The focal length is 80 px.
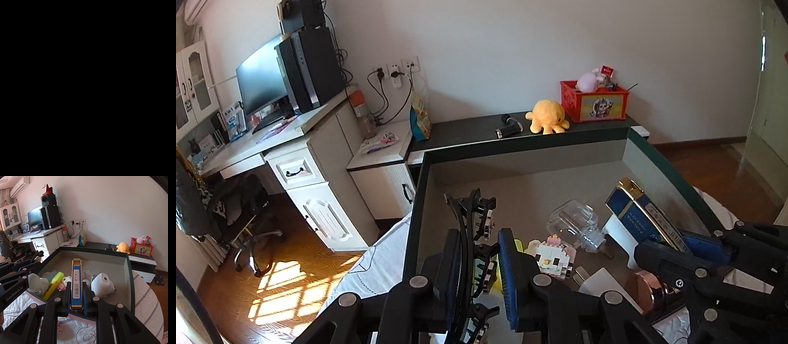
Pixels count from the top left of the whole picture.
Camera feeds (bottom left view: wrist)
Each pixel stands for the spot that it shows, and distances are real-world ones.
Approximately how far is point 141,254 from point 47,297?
118.8cm

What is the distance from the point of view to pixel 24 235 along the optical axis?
1.177 metres

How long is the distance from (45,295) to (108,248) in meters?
0.945

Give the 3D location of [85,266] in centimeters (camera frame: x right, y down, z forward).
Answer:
(0.6, 2.5, 29.7)

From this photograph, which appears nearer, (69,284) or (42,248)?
(69,284)

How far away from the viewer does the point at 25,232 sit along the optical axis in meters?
1.559

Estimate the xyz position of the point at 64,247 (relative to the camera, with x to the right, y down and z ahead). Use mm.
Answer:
(-81, -56, 332)

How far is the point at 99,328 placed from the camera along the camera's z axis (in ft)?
0.127

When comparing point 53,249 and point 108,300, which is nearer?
point 108,300

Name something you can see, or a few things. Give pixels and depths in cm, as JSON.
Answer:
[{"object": "slim blue-and-gold box", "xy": [77, 283], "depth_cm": 10.0}, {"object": "dark-rimmed grey tray", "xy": [128, 266], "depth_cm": 22.1}]

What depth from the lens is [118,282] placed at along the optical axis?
0.224 metres

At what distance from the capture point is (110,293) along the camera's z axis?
0.600 feet

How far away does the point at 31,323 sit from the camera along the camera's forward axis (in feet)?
0.114

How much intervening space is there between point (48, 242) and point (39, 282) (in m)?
0.949

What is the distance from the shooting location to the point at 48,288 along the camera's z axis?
18.5 centimetres

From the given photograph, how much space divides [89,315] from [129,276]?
175 millimetres

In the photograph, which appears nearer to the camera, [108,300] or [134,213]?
[108,300]

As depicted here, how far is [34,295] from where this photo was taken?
144 mm
